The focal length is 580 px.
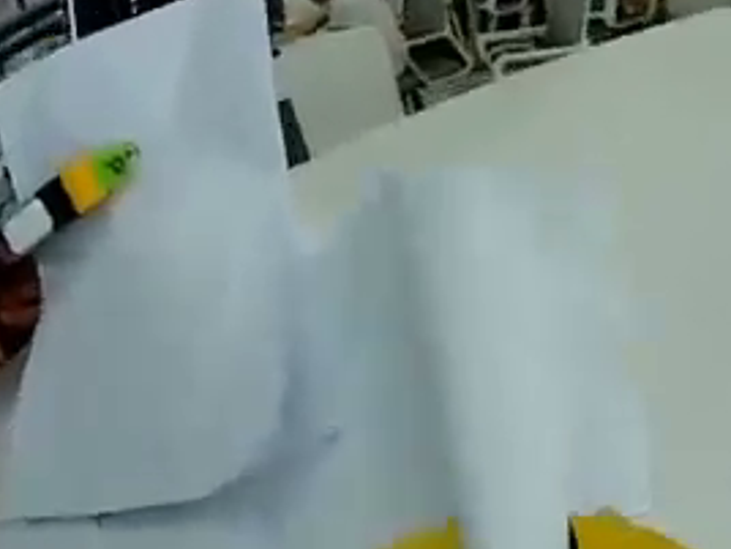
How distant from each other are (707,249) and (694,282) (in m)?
0.027

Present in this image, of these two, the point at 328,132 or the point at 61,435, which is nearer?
the point at 61,435

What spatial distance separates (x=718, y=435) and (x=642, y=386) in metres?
0.037

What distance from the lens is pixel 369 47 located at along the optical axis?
2071 mm

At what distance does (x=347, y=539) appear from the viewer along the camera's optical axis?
179mm

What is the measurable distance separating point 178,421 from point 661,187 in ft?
0.957

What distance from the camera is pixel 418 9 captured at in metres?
2.649

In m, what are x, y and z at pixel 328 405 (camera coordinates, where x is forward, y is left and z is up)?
(0.236, 0.017, -0.054)

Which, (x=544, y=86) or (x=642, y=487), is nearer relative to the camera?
(x=642, y=487)

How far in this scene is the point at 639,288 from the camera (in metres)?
0.231

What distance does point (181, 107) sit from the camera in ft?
1.061

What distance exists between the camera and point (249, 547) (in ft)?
0.624

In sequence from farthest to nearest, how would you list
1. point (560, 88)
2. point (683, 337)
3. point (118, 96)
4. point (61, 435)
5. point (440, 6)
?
point (440, 6) > point (560, 88) > point (118, 96) > point (61, 435) > point (683, 337)

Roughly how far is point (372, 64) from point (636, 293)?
2.030 metres

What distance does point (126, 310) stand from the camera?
0.997 feet

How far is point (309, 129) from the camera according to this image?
205.0 cm

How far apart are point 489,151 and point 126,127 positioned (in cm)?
27.3

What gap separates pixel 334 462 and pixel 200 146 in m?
0.196

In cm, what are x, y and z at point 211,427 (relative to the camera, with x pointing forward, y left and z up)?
(25.0, 7.3, -6.8)

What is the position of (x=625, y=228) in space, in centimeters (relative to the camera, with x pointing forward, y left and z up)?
(27.7, -13.5, 2.4)

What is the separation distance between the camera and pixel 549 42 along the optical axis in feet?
6.063

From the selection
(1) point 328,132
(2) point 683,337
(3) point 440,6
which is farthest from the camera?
(3) point 440,6
